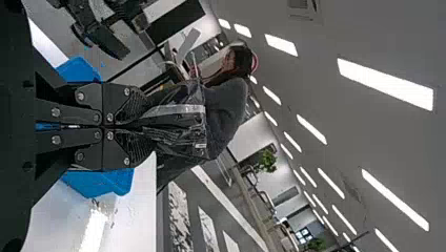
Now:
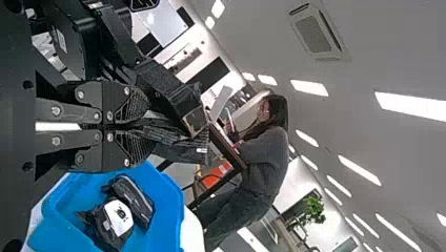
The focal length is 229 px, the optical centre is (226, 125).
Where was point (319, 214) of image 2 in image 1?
[271, 165]
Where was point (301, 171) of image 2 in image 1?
[262, 126]
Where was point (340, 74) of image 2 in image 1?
[311, 35]
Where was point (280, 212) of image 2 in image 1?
[237, 161]
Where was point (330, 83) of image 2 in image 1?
[300, 43]
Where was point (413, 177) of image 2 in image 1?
[353, 140]
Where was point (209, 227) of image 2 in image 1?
[165, 163]
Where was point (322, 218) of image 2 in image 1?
[273, 169]
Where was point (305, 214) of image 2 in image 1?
[259, 164]
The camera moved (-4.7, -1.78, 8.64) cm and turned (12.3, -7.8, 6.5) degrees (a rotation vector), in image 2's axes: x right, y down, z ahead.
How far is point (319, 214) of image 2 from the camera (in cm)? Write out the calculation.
Same point in image 1: (271, 165)
Lens distortion: small
Corrected for the turn = (271, 165) rotated by (-12.3, 7.8, -6.5) degrees = (316, 213)
Disparity in x = 316 - 319 = -3 px, too small to triangulate
Depth ~ 703.1 cm
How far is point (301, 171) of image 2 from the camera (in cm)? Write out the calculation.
Same point in image 1: (262, 126)
Lens distortion: small
Corrected for the turn = (262, 126) rotated by (-12.3, 7.8, -6.5) degrees = (299, 171)
Disparity in x = 299 - 301 = -2 px, too small to triangulate
Depth ~ 722.1 cm
